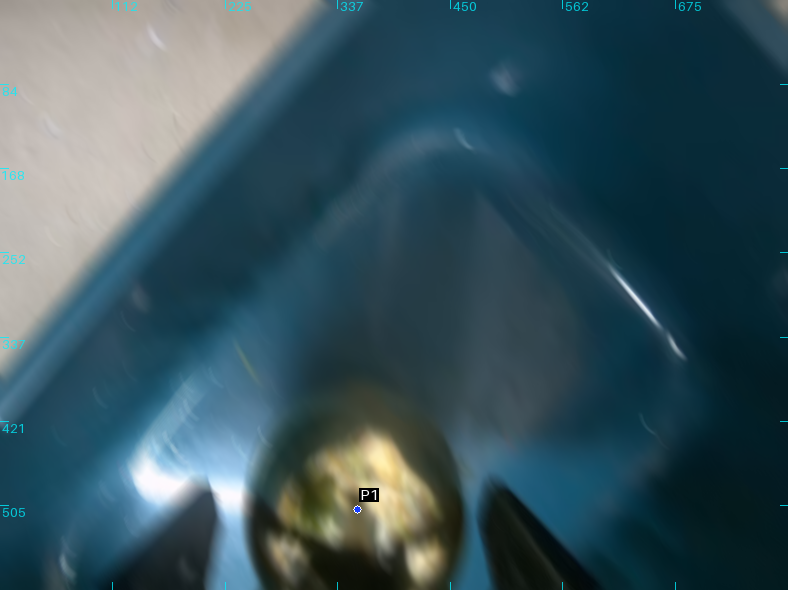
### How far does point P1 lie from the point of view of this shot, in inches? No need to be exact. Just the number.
3

